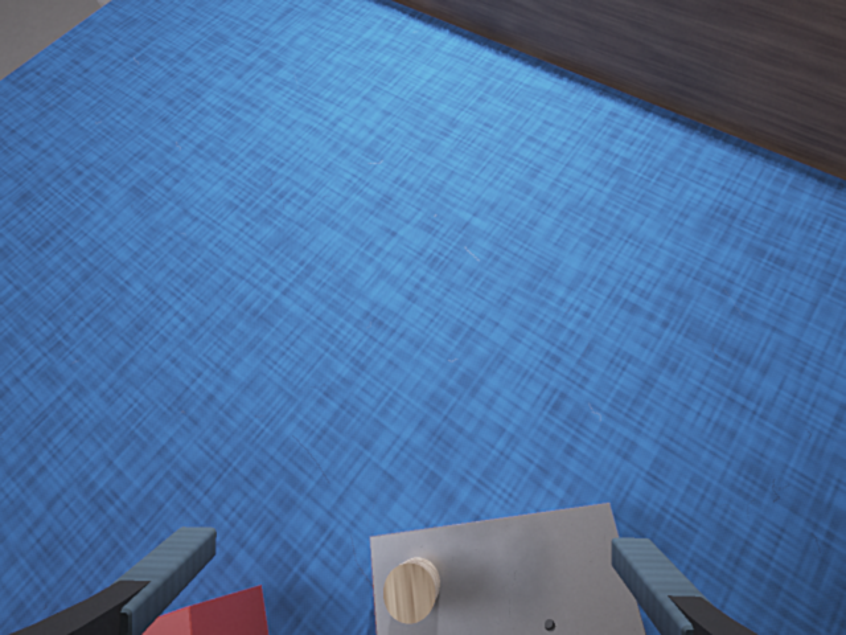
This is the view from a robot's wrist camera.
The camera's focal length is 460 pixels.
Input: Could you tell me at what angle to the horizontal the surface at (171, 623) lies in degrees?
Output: about 0°
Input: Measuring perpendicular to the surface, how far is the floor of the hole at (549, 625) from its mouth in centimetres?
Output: about 0.8 centimetres
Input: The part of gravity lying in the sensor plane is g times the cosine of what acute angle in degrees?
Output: about 66°
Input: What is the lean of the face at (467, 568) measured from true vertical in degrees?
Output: about 90°
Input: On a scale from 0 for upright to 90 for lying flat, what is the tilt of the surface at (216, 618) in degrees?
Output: about 0°
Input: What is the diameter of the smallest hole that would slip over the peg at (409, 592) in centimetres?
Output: about 2.0 centimetres
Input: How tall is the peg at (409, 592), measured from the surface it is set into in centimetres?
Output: about 3.2 centimetres
